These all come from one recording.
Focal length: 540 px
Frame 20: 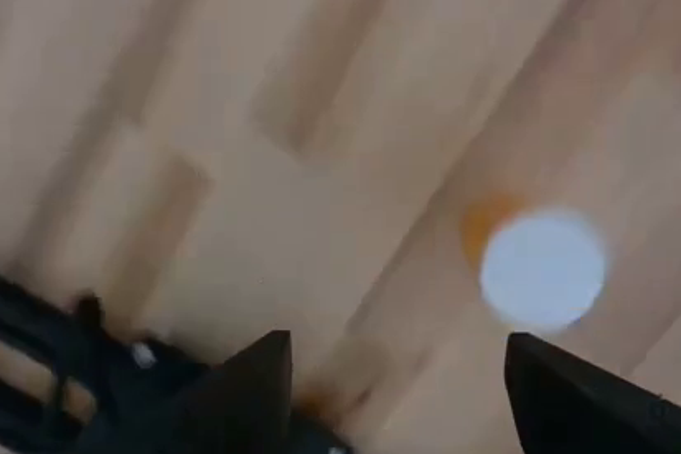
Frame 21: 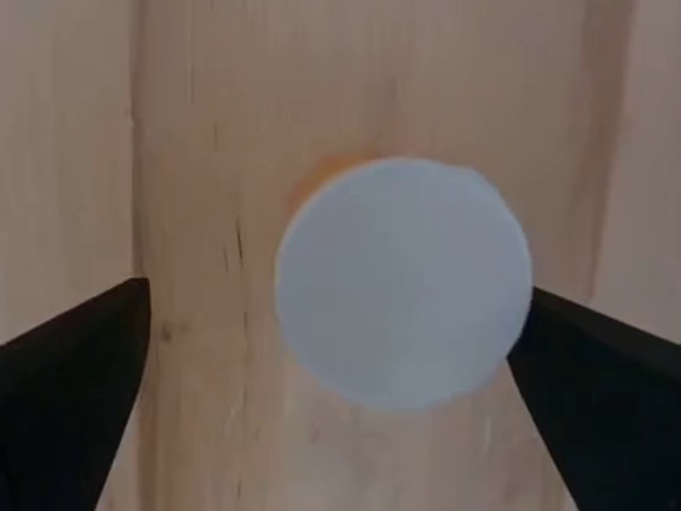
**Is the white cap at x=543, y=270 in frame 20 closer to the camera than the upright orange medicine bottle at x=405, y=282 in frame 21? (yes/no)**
no

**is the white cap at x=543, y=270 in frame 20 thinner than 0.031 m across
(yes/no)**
no

